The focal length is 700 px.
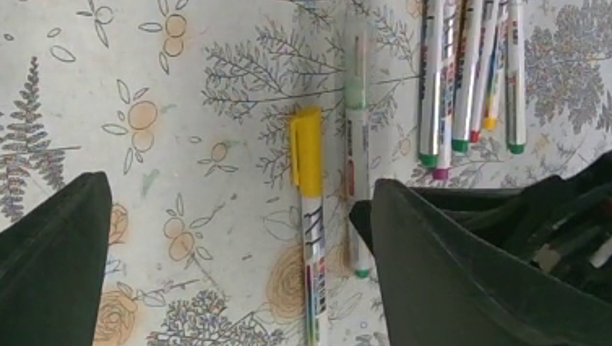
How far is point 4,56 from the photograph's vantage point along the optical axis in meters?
0.217

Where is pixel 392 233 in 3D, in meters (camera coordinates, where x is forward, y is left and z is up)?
(0.133, -0.016, -0.011)

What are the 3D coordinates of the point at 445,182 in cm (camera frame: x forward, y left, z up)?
(42.8, -8.3, -0.5)

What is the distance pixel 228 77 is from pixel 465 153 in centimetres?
19.9

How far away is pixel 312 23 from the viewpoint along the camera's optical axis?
315mm

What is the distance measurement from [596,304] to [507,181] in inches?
16.17

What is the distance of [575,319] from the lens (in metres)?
0.078

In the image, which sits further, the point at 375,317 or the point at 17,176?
the point at 375,317

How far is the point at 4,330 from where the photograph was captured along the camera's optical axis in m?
0.085

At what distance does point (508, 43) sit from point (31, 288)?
394mm

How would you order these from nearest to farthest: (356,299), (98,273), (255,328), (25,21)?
(98,273), (25,21), (255,328), (356,299)

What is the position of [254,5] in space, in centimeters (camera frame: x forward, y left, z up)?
(28.8, 2.2, 7.0)

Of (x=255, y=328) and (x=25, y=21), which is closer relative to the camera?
(x=25, y=21)

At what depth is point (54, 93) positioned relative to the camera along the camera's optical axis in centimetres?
23.4

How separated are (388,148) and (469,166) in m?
0.087

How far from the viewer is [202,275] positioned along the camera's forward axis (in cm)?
30.3

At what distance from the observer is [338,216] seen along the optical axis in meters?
0.362

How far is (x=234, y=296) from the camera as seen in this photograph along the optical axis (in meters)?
0.321

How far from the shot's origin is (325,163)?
0.343 meters

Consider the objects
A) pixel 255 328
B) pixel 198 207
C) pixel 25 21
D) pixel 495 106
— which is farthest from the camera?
pixel 495 106

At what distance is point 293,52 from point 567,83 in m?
0.284

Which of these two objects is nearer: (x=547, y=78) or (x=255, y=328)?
(x=255, y=328)

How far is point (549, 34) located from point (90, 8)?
34.7cm
